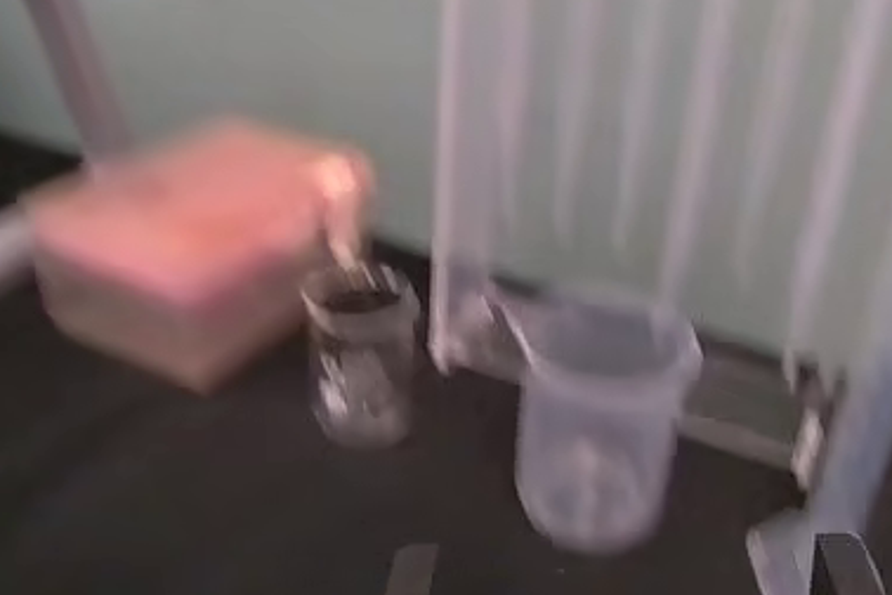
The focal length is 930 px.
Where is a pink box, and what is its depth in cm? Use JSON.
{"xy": [173, 253], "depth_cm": 33.5}
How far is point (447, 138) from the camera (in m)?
0.330
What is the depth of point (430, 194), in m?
0.773
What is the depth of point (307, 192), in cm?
38.5
